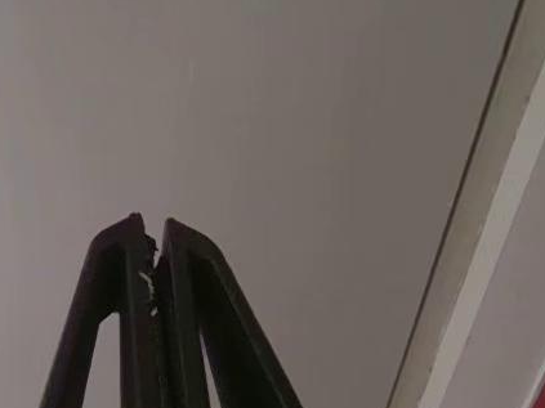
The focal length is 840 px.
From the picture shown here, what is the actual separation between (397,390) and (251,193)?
302 millimetres

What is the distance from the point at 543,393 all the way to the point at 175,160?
421 millimetres

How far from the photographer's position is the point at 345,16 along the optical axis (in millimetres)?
665

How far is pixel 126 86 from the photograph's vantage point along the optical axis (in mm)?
672

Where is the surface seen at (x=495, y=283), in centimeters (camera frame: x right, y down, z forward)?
(18.8, 7.2, 79.0)

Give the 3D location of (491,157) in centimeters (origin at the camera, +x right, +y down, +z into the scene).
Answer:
(17.3, -3.6, 75.5)

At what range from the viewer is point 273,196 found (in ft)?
2.466

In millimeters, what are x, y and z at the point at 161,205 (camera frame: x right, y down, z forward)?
(-99, 0, 736)

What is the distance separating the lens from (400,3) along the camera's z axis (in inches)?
26.17

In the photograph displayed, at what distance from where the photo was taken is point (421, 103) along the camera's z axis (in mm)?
717

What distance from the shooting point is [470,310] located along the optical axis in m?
0.817

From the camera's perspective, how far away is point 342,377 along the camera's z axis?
0.895m

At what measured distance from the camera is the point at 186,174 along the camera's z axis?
72.6cm

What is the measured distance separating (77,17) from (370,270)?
360 millimetres

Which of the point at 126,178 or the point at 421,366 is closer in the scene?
the point at 126,178

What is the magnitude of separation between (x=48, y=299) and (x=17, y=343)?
0.238 feet

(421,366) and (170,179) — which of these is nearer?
(170,179)

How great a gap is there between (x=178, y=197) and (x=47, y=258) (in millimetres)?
139

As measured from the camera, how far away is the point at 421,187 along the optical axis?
76.4 centimetres

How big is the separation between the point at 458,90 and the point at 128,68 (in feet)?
0.851
